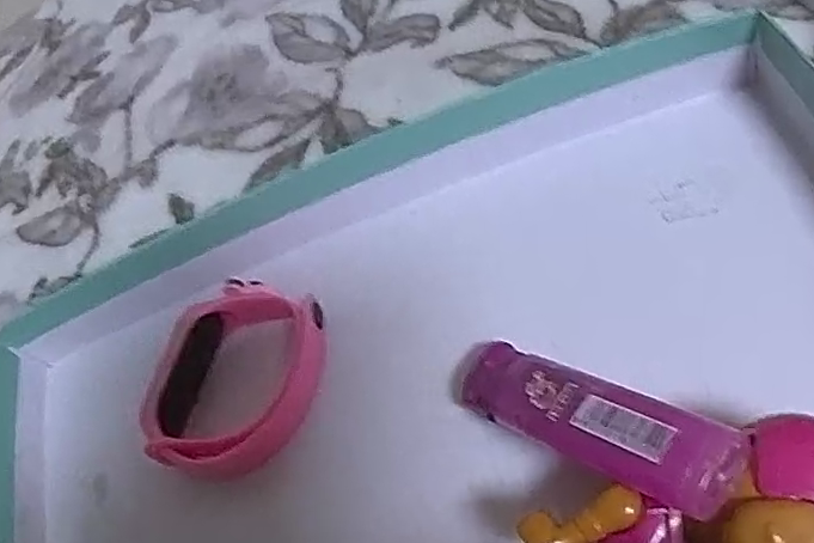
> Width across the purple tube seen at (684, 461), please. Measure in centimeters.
1.9 centimeters.
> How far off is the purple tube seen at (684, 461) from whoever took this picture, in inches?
5.5 inches.
